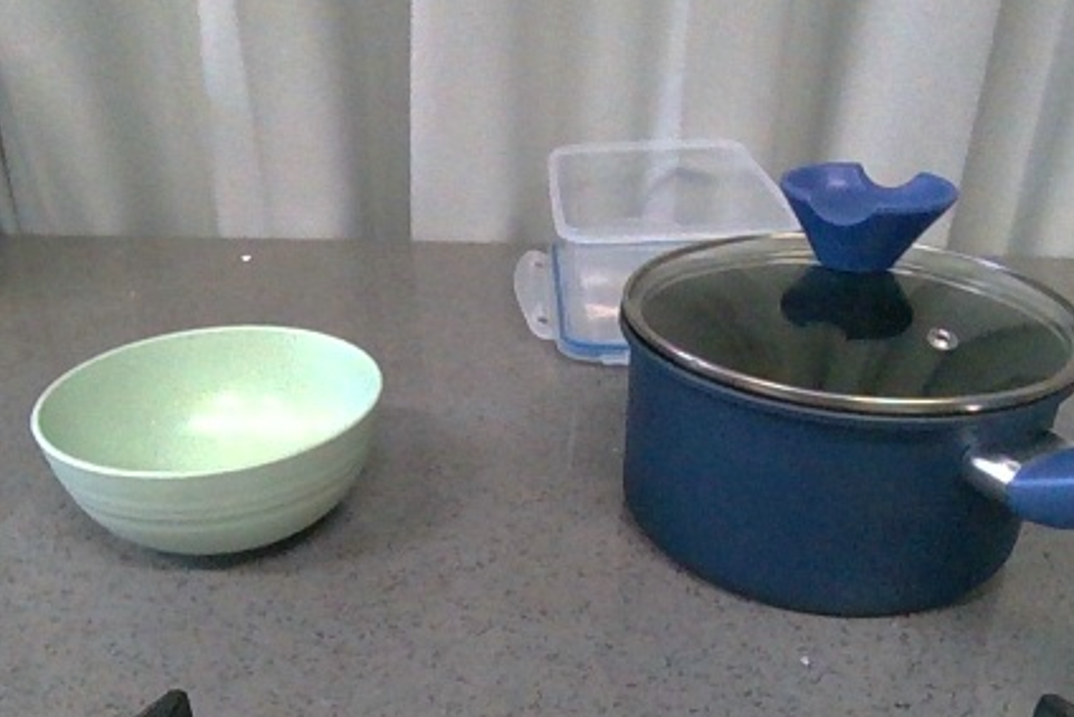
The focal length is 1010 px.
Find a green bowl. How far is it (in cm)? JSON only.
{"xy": [198, 442], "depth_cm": 44.3}
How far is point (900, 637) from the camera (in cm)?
34.6
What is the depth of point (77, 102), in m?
0.70
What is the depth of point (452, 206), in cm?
73.0
